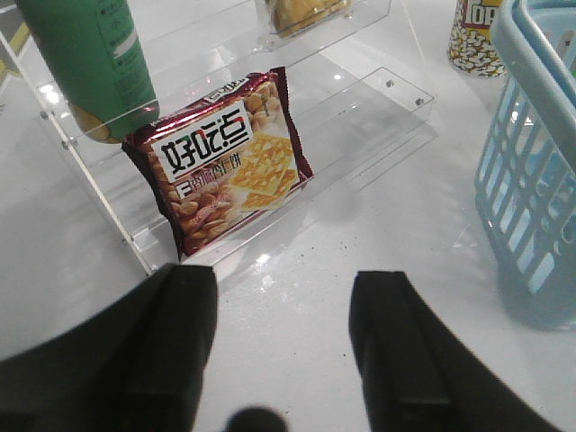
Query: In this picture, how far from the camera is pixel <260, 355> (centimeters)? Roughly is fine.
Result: It's about 34cm away.
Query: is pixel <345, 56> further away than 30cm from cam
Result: yes
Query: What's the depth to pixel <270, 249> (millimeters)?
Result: I'd say 405mm.
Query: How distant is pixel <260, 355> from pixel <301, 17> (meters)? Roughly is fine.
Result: Approximately 0.30m.
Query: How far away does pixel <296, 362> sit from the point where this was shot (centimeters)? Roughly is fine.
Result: Depth: 34cm.
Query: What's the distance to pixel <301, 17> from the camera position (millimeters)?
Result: Maybe 407mm.
